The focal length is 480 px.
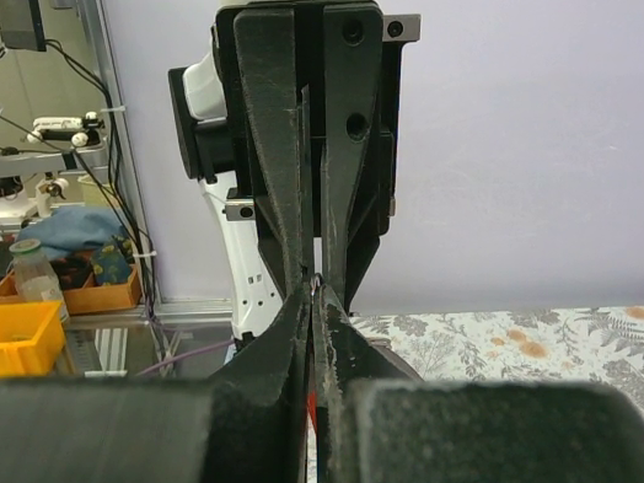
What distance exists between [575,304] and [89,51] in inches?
38.35

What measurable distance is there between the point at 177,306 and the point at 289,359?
0.872m

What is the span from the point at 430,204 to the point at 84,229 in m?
0.729

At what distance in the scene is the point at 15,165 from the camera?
0.761 m

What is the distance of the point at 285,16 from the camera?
16.5cm

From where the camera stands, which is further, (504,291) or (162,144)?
(504,291)

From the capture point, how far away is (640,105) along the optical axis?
78.3 centimetres

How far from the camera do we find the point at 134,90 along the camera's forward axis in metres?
0.757

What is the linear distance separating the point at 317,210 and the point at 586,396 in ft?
0.467

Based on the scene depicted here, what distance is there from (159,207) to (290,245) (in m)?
0.741

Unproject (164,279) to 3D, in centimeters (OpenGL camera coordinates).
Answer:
(-30.1, -7.2, -91.3)

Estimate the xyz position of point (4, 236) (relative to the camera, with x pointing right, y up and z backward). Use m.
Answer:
(-0.858, 0.013, -1.277)

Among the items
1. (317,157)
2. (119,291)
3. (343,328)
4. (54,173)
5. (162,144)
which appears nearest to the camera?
(343,328)

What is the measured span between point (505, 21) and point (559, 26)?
0.085 m

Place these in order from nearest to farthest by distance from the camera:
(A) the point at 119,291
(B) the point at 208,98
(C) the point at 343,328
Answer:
(C) the point at 343,328 → (B) the point at 208,98 → (A) the point at 119,291

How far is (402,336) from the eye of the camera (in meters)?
0.810

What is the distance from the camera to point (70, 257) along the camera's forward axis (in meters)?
0.960

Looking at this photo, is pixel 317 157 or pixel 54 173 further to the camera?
pixel 54 173

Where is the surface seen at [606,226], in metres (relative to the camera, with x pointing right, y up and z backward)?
(0.518, 0.027, -0.874)

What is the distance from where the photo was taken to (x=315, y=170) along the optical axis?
178mm

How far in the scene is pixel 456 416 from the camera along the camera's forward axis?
0.033 m

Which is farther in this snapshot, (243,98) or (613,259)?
(613,259)

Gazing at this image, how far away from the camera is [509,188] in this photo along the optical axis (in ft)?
2.764
